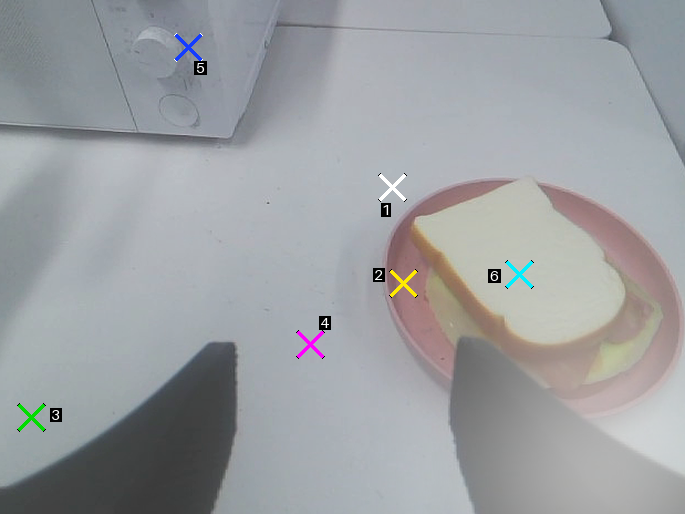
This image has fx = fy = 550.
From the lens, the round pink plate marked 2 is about 16.4 in away.
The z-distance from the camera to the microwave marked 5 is 17.8 in.
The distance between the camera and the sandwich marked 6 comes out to 14.4 in.
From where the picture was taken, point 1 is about 19.8 in away.
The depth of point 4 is 15.7 in.
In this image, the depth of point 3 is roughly 14.4 in.
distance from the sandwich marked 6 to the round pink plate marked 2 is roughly 3.5 in
